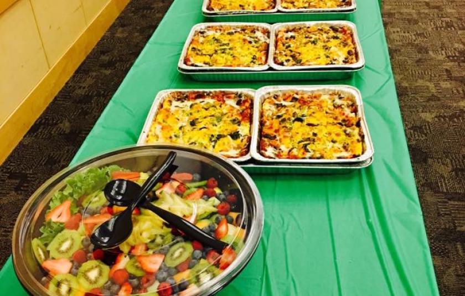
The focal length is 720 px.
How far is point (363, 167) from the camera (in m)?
1.28
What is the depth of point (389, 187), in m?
1.27
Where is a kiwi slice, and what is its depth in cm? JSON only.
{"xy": [65, 244], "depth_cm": 105.9}
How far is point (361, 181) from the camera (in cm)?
128.6
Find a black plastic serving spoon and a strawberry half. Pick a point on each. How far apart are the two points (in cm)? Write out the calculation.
Black plastic serving spoon: at (125, 198), depth ≈ 110.5 cm
Strawberry half: at (57, 266), depth ≈ 103.2 cm
Gap in the image plane ≈ 12.7 cm
Depth gap = 110.5 − 103.2 = 7.3 cm
Distance = √(gap in the image plane² + depth gap²) = √(12.7² + 7.3²) = 14.6 cm
